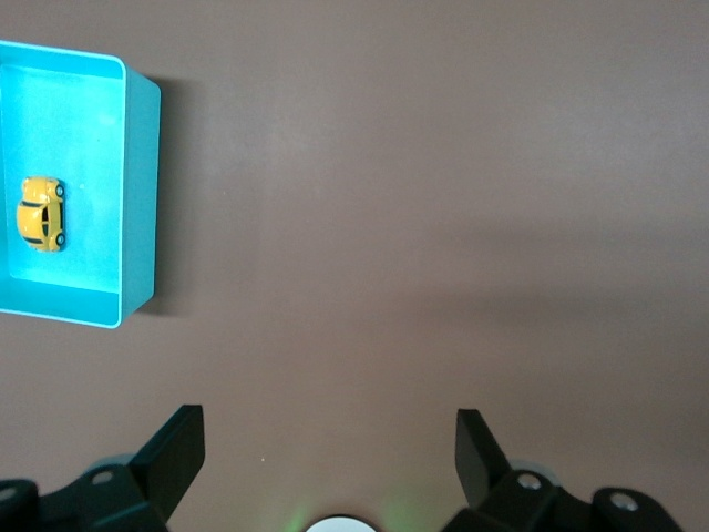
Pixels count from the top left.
What's the depth to the spot at pixel (x=12, y=326)?
About 65.3 centimeters
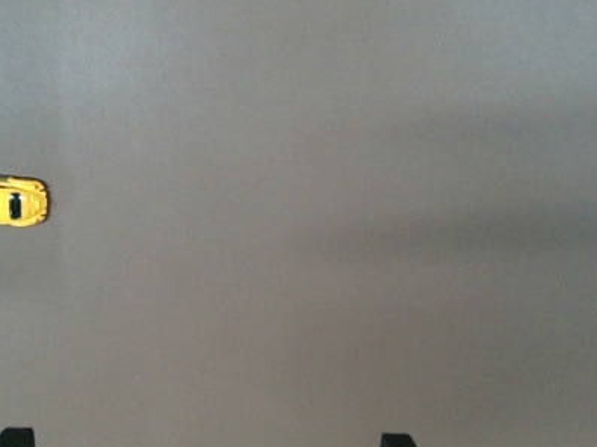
What's the depth to the spot at pixel (x=378, y=231)?
About 57.6 centimeters
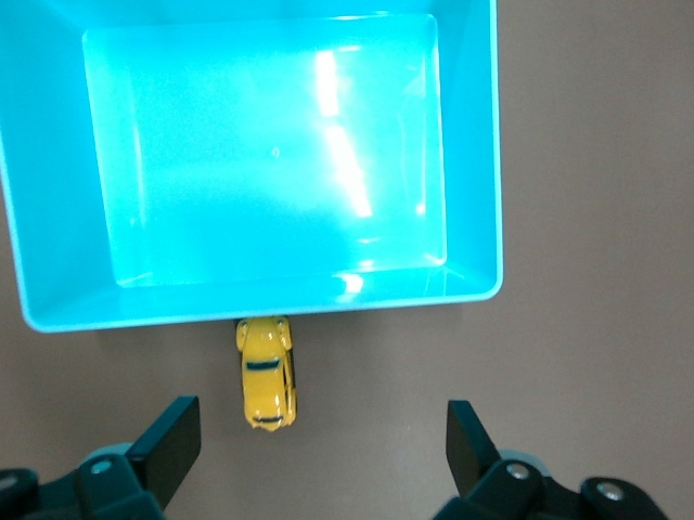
What's the depth to the spot at pixel (x=8, y=338)?
About 37.3 centimeters
